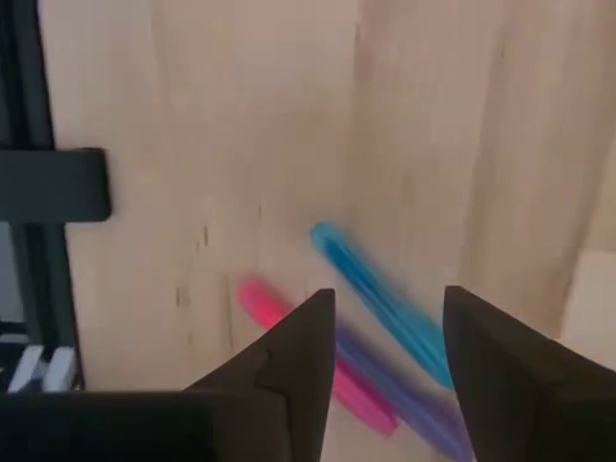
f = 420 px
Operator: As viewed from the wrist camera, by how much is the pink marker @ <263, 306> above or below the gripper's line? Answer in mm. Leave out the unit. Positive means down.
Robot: 26
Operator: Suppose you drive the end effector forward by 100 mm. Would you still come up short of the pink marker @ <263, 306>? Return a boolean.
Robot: false
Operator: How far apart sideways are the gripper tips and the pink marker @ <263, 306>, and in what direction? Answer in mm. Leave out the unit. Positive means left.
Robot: 45
